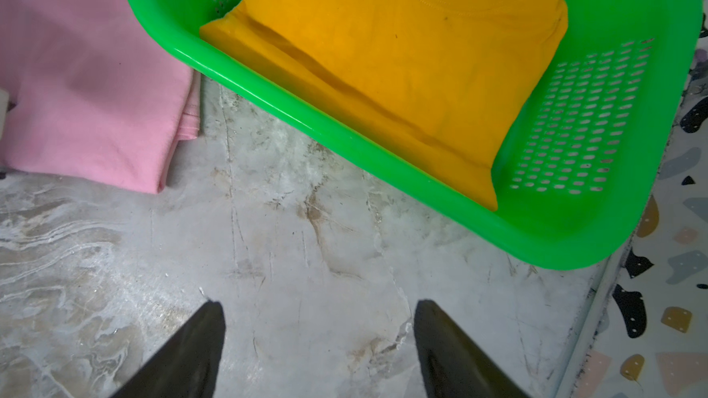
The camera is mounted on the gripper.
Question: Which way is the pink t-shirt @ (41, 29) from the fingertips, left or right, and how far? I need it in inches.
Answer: From here, 10.4 in left.

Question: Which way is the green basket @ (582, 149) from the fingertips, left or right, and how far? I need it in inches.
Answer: From here, 8.2 in right.

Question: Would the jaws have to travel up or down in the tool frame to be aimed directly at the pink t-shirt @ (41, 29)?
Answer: In the end effector's frame, the vertical direction toward the pink t-shirt @ (41, 29) is up.

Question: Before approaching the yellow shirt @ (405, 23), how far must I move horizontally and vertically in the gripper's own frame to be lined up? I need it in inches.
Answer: The gripper should go 2.8 in right and 3.3 in up.

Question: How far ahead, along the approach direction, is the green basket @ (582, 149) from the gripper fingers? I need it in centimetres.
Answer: Estimated 13.6 cm.

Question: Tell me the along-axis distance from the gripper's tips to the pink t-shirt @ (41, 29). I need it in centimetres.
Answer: Close to 21.4 cm.

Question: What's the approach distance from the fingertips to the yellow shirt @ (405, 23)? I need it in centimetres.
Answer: The yellow shirt @ (405, 23) is 19.5 cm ahead.

